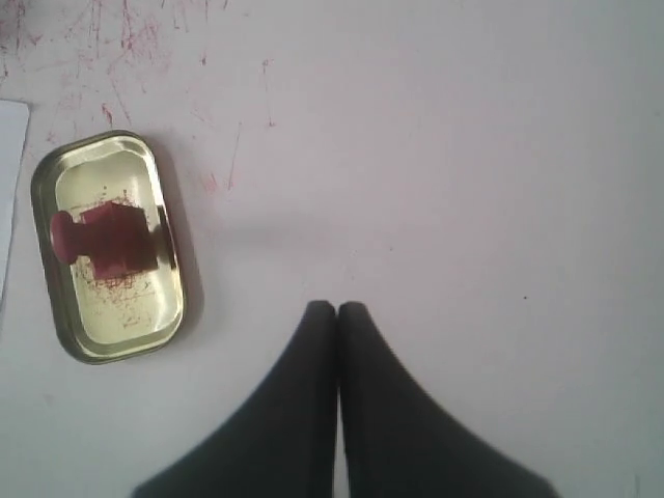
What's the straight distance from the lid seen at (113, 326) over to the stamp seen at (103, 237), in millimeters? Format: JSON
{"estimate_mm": 57}

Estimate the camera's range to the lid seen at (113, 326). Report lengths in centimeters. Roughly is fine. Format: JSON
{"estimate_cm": 31}

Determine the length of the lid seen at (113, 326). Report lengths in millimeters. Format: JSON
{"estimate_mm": 134}

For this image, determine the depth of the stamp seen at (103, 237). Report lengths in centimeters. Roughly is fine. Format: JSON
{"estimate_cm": 29}

